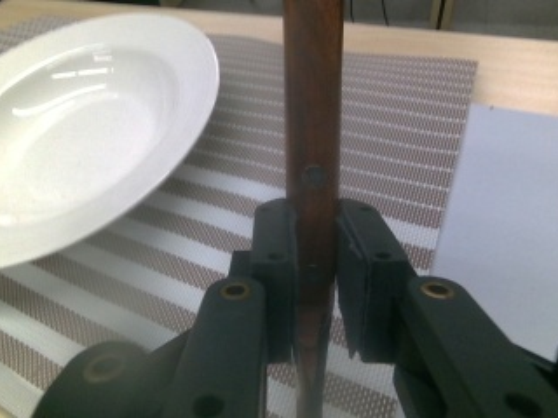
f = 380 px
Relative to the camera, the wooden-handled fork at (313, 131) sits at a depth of 8.6 cm.
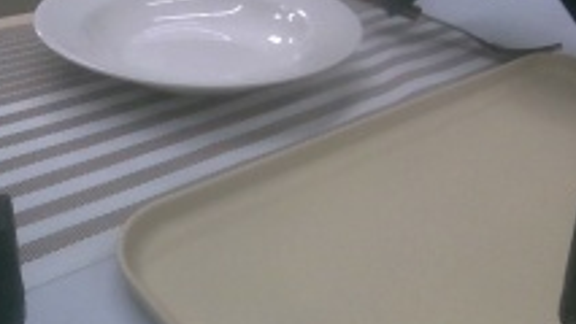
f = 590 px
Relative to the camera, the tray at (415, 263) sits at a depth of 25.7 cm.
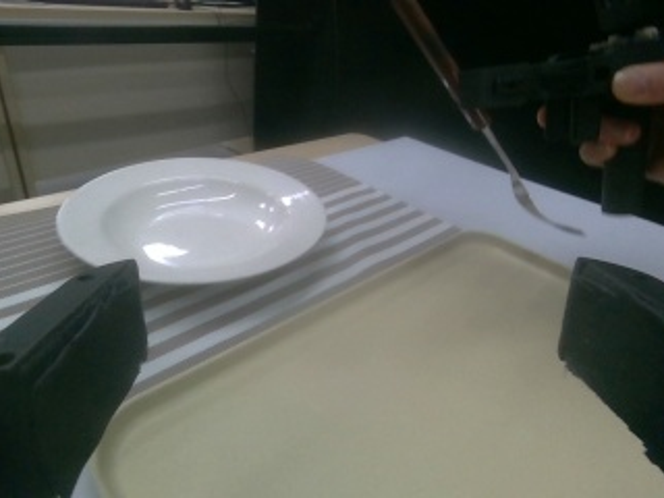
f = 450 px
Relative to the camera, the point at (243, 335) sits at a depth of 29.8 cm.
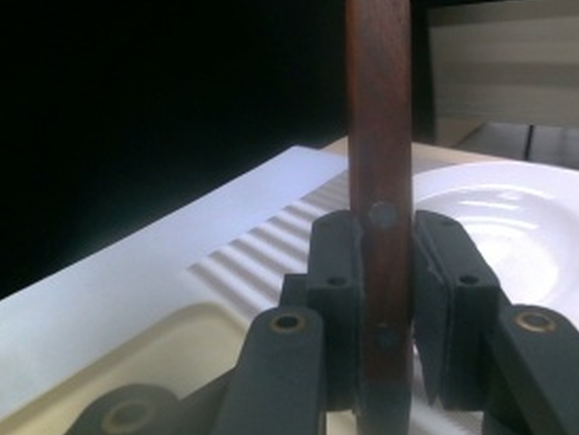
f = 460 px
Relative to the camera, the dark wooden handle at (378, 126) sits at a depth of 8.9 cm.
